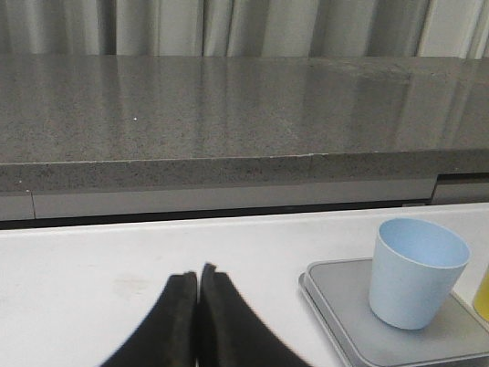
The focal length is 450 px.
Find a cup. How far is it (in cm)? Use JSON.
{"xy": [414, 276], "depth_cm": 38.0}
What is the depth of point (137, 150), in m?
0.603
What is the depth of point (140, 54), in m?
1.139
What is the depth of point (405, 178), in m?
0.673
